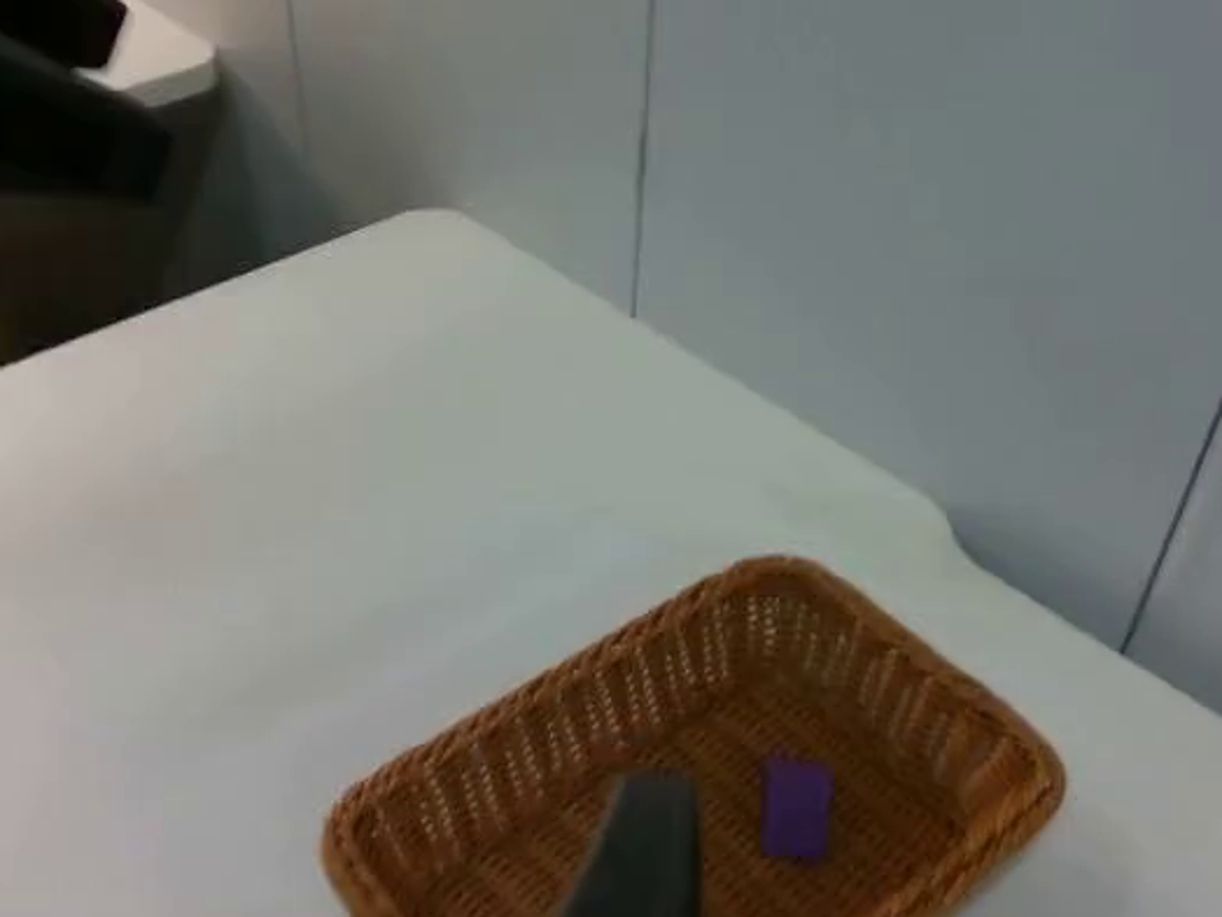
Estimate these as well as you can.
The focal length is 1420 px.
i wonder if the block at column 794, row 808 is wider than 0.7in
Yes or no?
Yes
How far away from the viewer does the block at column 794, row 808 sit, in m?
0.656
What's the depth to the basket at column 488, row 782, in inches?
25.4
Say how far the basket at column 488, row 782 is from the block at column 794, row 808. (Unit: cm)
14.1
